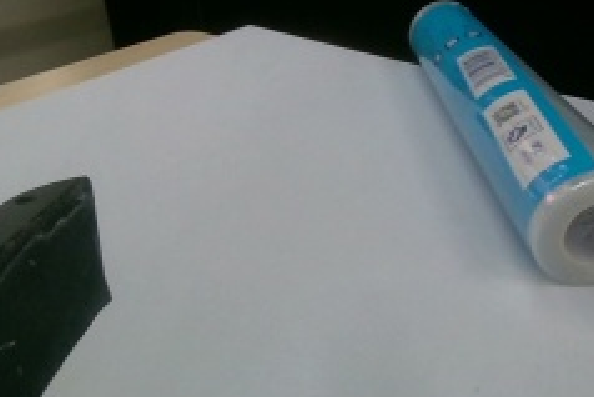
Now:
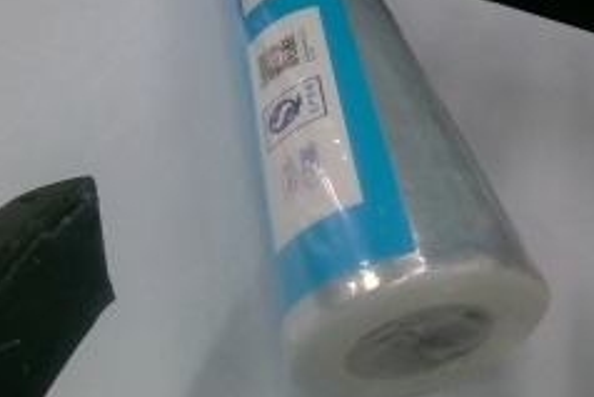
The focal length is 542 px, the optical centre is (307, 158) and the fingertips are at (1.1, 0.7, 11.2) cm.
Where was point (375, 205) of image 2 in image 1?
[575, 157]
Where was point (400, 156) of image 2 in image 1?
[584, 140]
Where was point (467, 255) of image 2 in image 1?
out of view
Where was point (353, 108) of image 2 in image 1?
[556, 126]
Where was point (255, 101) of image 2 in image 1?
[495, 133]
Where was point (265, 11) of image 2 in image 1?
[490, 95]
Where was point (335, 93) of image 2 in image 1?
[544, 121]
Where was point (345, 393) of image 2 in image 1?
[564, 269]
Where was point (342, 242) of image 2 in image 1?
[561, 172]
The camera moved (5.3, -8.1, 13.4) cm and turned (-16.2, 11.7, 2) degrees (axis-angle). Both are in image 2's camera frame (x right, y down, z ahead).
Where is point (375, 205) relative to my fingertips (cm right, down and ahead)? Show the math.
In image 1: (575, 157)
Lens distortion: small
With the camera's turn undone = (575, 157) rotated by (16.2, -11.7, -2) degrees = (453, -2)
Disparity in y = -2 - 205 = -207 px
Pixels from centre = -2 - 158 = -160 px
Depth = (focal length * move down - pixels from centre * move ahead) / disparity = (542 * (-8.1) - (-160) * 13.4) / (-207) = (-4390.2 - (-2144)) / (-207) = -2246.2 / (-207) = 10.9 cm
Right of the camera = (x - centre x) * depth / focal length = (375 - 307) * 10.9 / 542 = 1.4 cm
Down from the camera = (y - centre y) * depth / focal length = (205 - 158) * 10.9 / 542 = 0.9 cm
Offset = (right, down, depth) - fingertips = (1.4, 0.9, 10.9) - (1.1, 0.7, 11.2) = (0.3, 0.2, -0.3) cm
Between the fingers? yes
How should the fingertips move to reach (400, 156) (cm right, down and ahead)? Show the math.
In image 1: (584, 140)
Lens distortion: small
With the camera's turn undone = (584, 140) rotated by (16.2, -11.7, -2) degrees = (462, -20)
Disparity in y = -20 - 156 = -176 px
Pixels from centre = -20 - 158 = -178 px
Depth = (focal length * move down - pixels from centre * move ahead) / disparity = (542 * (-8.1) - (-178) * 13.4) / (-176) = (-4390.2 - (-2385.2)) / (-176) = -2005 / (-176) = 11.4 cm
Right of the camera = (x - centre x) * depth / focal length = (400 - 307) * 11.4 / 542 = 2.0 cm
Down from the camera = (y - centre y) * depth / focal length = (156 - 158) * 11.4 / 542 = 0.0 cm
Offset = (right, down, depth) - fingertips = (2.0, 0.0, 11.4) - (1.1, 0.7, 11.2) = (0.9, -0.7, 0.2) cm
Between the fingers? yes
